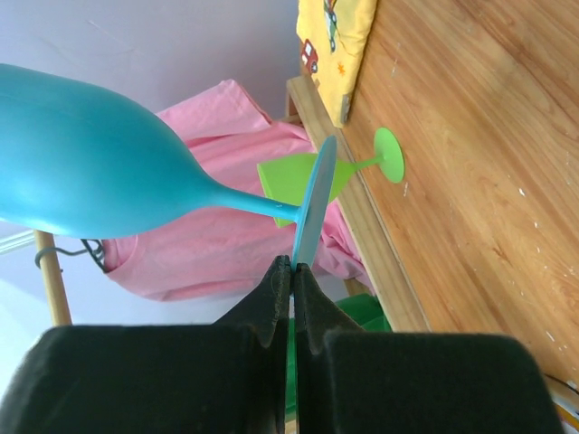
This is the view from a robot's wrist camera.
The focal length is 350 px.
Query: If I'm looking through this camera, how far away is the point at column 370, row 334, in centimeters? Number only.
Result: 3.5
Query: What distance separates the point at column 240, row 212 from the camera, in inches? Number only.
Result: 28.1
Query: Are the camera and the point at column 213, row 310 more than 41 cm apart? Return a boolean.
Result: True
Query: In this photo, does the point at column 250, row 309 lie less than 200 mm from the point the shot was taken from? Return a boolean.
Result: True
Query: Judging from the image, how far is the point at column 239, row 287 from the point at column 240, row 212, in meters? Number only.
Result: 0.181
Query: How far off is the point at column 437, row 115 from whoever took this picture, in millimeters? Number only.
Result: 330
